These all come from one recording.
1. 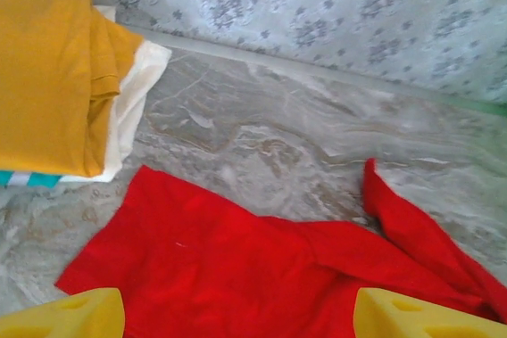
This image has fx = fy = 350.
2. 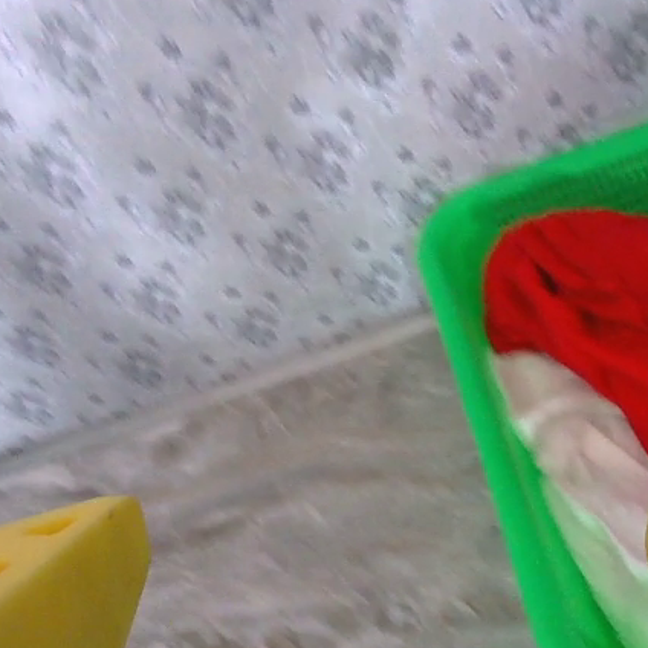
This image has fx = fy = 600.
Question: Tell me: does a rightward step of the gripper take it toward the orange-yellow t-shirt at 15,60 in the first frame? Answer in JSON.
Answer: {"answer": false}

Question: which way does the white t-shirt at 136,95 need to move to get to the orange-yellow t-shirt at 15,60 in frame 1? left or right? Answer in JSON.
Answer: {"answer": "left"}

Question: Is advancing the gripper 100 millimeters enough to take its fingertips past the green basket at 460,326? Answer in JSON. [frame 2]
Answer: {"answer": false}

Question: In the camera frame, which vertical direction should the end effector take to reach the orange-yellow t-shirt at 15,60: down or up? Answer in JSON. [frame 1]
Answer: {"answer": "up"}

